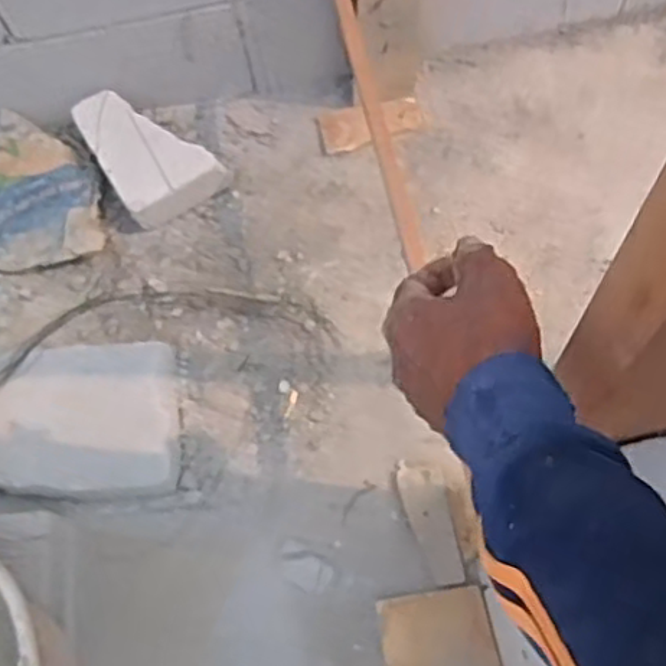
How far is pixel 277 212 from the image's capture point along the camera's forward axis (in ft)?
4.362

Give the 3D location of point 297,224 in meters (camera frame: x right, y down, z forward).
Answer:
(-0.053, -0.168, 1.319)

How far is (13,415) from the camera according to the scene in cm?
113.7

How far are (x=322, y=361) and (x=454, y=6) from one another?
22.88 inches

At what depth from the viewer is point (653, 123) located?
4.456ft

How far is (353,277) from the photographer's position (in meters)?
1.282

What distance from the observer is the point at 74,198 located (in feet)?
4.283

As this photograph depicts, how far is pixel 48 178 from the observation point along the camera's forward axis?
130.1cm

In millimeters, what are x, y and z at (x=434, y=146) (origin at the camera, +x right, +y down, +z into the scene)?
(167, -300, 1363)

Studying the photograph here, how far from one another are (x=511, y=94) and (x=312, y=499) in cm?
74.8

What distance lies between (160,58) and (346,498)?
71.6cm

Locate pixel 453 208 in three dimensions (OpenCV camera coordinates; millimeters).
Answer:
(193, -196, 1328)

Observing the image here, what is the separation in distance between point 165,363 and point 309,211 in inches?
13.53

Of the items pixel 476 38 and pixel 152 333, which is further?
pixel 476 38

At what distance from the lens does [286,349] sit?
1.225m

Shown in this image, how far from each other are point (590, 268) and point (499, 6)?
0.448m

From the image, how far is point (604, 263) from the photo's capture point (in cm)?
126.5

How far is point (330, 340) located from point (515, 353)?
2.903 ft

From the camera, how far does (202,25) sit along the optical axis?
4.139 ft
